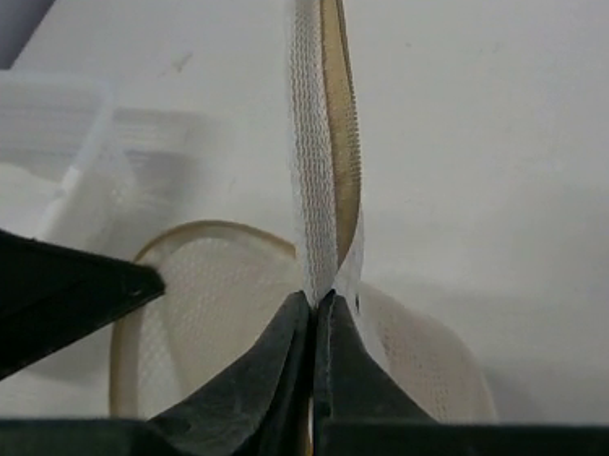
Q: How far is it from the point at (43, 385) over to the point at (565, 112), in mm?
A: 480
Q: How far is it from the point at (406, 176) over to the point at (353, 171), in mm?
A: 384
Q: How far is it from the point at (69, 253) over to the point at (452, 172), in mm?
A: 313
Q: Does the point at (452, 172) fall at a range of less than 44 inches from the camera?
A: Yes.
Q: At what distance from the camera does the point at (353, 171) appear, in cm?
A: 14.3
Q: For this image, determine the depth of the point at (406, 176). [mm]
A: 519
